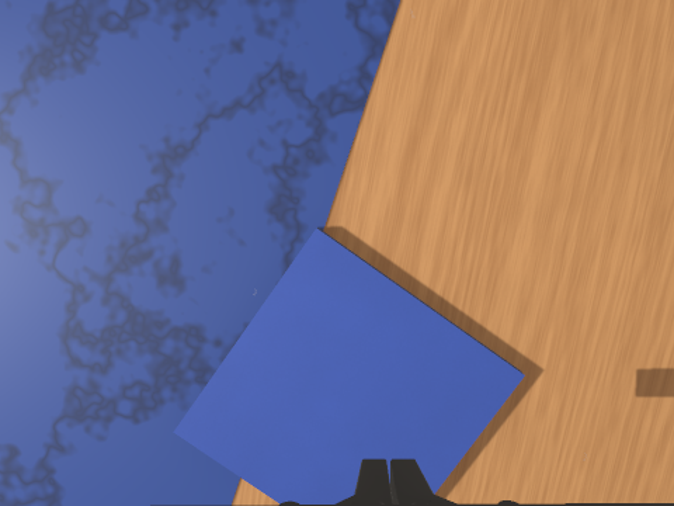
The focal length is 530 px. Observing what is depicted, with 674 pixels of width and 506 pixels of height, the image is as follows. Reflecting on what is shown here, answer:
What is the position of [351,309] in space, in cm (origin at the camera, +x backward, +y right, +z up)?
(-18.2, 0.5, -2.0)

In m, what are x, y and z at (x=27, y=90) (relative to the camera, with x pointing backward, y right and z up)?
(-0.186, -0.105, 0.055)

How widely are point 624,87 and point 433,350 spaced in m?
0.110

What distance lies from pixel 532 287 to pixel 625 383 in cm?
4.9

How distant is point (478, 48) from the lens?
0.177 m

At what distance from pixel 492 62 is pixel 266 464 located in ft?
0.523

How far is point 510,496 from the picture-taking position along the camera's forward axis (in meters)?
0.191

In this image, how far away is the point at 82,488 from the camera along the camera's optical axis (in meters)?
0.199

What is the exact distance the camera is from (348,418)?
0.185m

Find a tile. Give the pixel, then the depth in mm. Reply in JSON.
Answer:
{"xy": [344, 384], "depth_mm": 184}

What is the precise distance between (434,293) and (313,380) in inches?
2.05

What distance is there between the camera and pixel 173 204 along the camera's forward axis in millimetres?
187

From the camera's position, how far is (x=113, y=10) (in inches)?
7.15

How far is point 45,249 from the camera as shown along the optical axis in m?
0.191

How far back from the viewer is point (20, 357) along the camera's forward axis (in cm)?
19.5
